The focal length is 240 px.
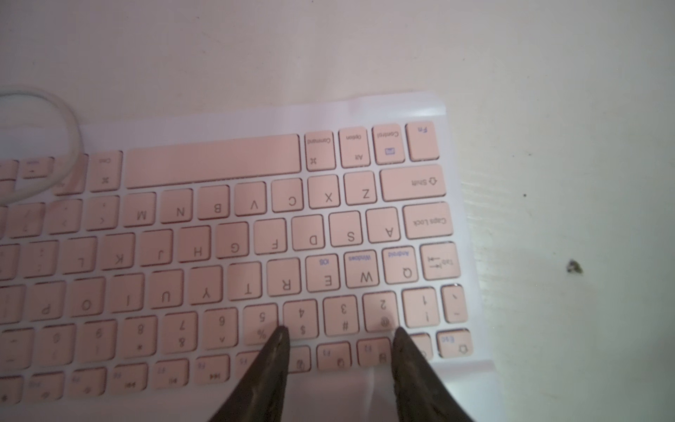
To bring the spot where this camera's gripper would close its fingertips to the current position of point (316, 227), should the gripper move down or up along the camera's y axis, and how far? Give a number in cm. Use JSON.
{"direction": "up", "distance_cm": 4.3}

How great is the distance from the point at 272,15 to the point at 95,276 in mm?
146

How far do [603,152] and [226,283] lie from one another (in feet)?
0.61

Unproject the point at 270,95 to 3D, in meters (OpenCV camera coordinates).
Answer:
(-0.034, -0.053, 0.119)

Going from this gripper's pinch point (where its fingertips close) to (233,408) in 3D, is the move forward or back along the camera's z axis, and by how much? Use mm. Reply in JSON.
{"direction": "back", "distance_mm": 36}

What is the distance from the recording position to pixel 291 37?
126mm

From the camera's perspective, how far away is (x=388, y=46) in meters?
0.12

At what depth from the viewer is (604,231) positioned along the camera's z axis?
0.353ft

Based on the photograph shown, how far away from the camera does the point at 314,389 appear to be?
9.4cm

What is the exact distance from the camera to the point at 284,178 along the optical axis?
0.359ft

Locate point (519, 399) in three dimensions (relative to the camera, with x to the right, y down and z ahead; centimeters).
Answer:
(7.2, 7.2, 9.4)

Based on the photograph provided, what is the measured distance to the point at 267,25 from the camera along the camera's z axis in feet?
0.42

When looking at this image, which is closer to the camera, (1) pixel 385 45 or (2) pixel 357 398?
(2) pixel 357 398

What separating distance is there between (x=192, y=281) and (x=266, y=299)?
3.3cm

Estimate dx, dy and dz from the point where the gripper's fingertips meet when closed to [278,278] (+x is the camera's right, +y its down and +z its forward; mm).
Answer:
(-26, -22, 6)

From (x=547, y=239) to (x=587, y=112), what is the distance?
67mm

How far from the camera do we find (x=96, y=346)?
0.312 feet

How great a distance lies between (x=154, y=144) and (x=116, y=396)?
10.1 cm

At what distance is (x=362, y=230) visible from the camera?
4.17 inches

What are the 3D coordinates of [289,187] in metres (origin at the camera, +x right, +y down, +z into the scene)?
(-0.023, -0.009, 0.108)

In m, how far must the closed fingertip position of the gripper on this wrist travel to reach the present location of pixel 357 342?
0.008

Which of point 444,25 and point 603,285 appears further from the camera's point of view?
point 444,25

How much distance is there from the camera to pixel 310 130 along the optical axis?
0.373 feet

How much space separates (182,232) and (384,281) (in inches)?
3.57

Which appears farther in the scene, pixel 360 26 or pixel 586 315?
pixel 360 26
